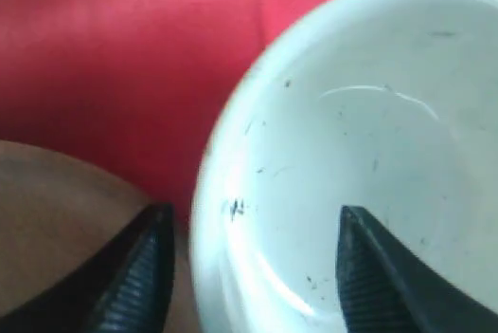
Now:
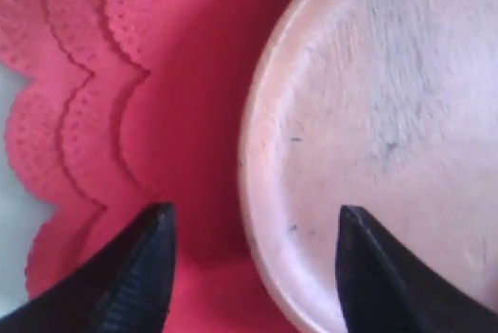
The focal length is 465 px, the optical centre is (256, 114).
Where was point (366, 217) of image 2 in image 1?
on the gripper
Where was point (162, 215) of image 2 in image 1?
on the gripper
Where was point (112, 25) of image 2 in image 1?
out of view
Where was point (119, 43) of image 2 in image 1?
out of view
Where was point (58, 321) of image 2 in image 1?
on the gripper
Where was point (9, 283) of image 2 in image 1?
out of view
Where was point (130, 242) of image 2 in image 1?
on the gripper
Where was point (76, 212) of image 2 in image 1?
out of view
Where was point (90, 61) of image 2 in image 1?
out of view
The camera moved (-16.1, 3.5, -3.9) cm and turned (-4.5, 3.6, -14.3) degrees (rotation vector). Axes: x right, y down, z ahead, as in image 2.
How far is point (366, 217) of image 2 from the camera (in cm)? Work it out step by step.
In image 1: it moves with the camera, so can't triangulate
Estimated depth: about 10.8 cm
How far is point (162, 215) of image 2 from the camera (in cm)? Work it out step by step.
In image 1: it moves with the camera, so can't triangulate
Estimated depth: about 10.5 cm
